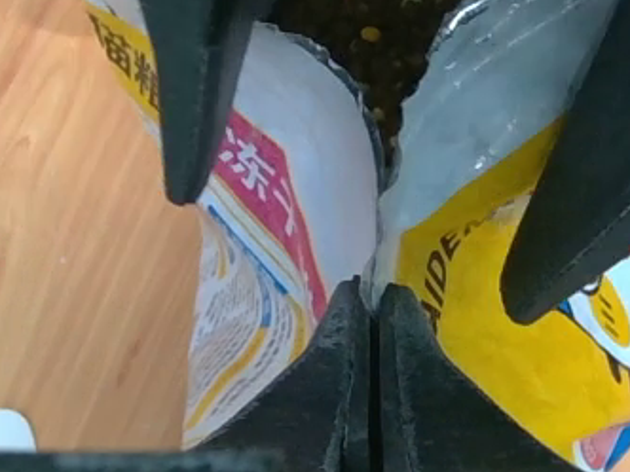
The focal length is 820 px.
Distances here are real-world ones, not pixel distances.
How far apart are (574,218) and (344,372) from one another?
0.06m

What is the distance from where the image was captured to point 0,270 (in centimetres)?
46.1

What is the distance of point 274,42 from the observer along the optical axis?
147mm

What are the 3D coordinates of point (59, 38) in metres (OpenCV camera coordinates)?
(-0.154, -0.120, 0.507)

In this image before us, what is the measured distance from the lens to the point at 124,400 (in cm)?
42.9

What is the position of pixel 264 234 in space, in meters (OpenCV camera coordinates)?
(-0.012, -0.001, 0.197)

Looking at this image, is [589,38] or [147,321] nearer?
[589,38]

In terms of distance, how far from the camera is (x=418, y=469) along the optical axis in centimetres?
7.2

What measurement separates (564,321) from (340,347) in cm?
10.5

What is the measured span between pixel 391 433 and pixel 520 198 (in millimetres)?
94

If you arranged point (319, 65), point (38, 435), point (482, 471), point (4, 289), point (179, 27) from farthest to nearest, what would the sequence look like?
point (4, 289), point (38, 435), point (319, 65), point (179, 27), point (482, 471)

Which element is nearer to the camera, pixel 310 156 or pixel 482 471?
pixel 482 471

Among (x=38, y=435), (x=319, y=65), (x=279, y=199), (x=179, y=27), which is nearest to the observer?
(x=179, y=27)

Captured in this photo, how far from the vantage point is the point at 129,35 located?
0.16m

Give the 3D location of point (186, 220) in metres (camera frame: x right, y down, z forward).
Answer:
(-0.069, -0.009, 0.457)

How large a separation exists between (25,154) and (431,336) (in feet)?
1.36

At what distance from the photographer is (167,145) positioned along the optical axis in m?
0.13

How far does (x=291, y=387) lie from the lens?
0.10 meters

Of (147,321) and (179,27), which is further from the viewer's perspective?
(147,321)

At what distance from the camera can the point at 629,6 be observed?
13.4 cm

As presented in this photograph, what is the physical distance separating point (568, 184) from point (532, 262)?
1.6 centimetres

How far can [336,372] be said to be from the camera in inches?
3.99
